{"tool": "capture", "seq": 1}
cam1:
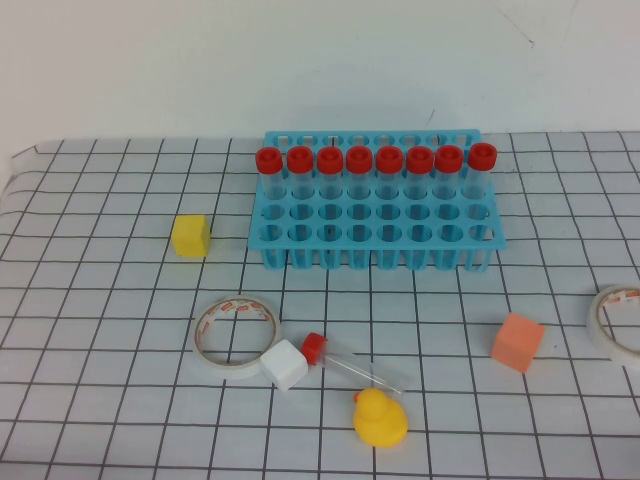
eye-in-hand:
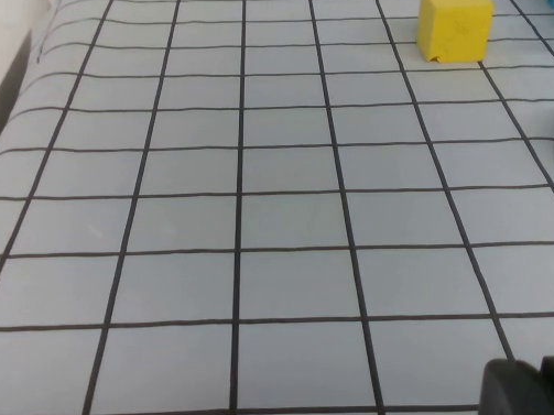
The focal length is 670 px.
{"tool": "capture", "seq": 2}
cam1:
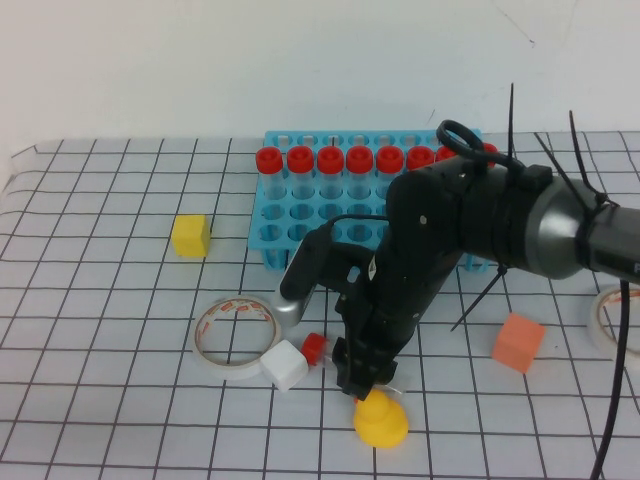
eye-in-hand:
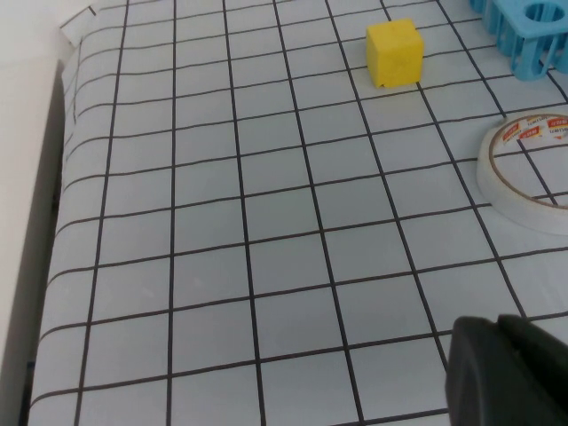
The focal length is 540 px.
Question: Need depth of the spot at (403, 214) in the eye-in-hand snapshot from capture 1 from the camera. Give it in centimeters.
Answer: 30.8

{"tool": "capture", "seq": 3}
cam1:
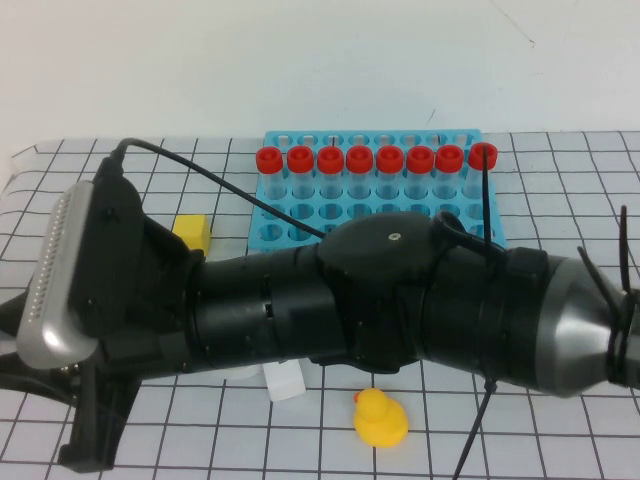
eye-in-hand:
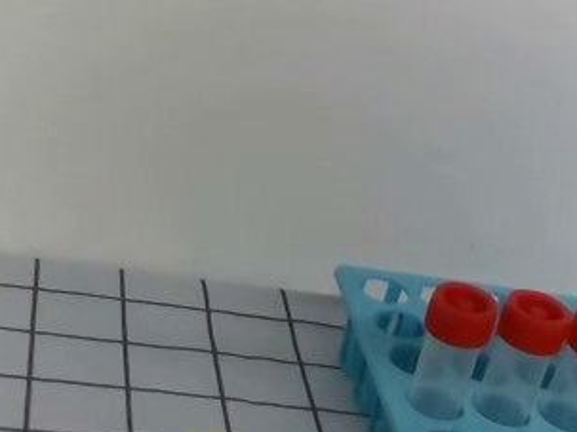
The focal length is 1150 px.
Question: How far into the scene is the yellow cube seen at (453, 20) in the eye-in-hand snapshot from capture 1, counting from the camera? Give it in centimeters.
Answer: 41.4

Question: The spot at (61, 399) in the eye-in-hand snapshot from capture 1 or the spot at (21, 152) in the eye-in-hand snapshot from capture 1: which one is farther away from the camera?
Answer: spot at (21, 152) in the eye-in-hand snapshot from capture 1

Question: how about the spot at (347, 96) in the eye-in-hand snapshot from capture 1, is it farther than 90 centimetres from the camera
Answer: No.

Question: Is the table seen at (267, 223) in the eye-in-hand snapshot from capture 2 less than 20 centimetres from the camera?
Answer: No.

